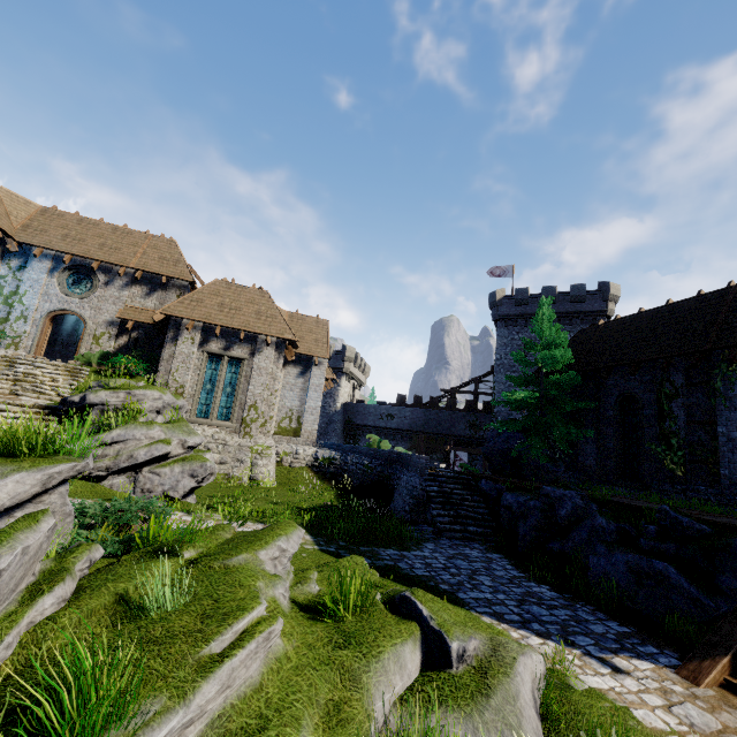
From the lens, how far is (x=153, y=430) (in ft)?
39.6

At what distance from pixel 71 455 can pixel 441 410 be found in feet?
124

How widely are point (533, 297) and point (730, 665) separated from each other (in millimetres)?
36278

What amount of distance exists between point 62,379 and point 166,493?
8982 millimetres

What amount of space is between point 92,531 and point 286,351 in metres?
17.2

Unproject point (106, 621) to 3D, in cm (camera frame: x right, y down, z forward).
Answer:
(-299, 289, 421)

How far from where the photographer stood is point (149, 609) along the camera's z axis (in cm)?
433

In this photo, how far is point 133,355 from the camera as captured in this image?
20.9m

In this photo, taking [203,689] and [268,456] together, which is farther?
[268,456]

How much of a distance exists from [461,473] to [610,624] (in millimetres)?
10328

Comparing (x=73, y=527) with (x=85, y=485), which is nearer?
(x=73, y=527)

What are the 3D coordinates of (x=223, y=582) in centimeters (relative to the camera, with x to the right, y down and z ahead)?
(-194, 287, 495)

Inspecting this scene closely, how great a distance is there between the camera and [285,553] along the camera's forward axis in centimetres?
634

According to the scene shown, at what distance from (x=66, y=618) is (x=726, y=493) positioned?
18.2 metres

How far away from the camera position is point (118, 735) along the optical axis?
282cm

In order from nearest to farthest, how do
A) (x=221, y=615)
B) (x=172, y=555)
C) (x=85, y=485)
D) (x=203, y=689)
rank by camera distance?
(x=203, y=689), (x=221, y=615), (x=172, y=555), (x=85, y=485)

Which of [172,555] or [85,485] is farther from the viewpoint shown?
[85,485]

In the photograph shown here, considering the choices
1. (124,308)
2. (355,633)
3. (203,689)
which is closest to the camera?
(203,689)

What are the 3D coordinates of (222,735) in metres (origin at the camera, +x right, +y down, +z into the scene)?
(-1.31, 3.29, 3.31)

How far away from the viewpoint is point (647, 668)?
5699mm

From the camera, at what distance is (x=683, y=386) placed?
14852 mm

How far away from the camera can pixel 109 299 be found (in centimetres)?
2080

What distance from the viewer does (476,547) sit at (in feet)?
38.8
